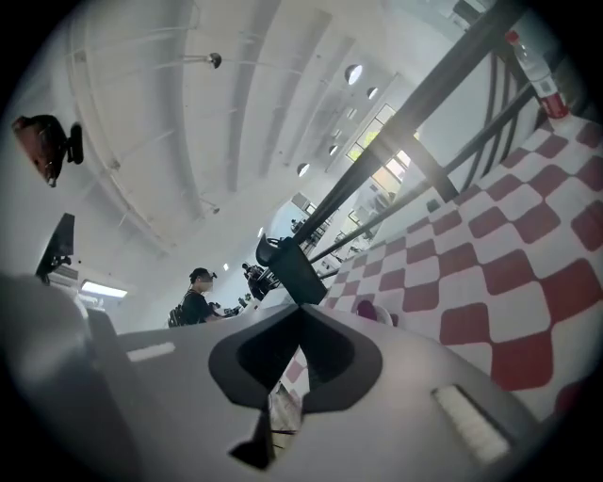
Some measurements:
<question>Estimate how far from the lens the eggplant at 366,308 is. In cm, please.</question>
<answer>The eggplant at 366,308 sits about 31.7 cm away.</answer>
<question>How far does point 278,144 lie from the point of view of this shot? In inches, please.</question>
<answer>Roughly 164.4 in from the viewpoint.</answer>
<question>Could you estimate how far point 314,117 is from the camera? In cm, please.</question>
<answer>Somewhere near 404.8 cm.</answer>
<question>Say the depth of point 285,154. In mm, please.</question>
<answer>Point 285,154 sits about 4870 mm away.</answer>
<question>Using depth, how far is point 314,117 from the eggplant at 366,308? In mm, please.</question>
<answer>Around 5713 mm.</answer>
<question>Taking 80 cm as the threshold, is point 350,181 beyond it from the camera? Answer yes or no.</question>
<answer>no</answer>
